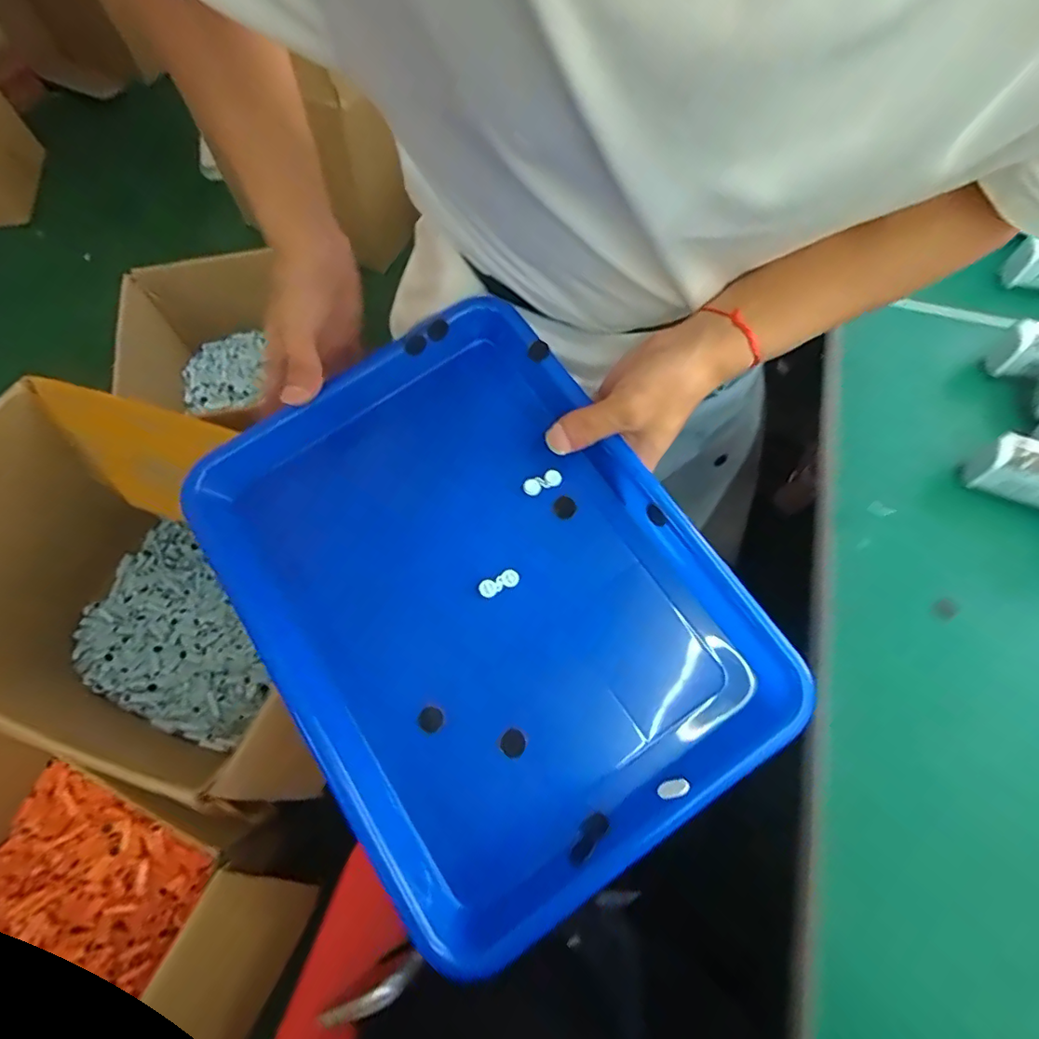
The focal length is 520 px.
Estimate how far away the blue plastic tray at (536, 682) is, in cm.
31.5
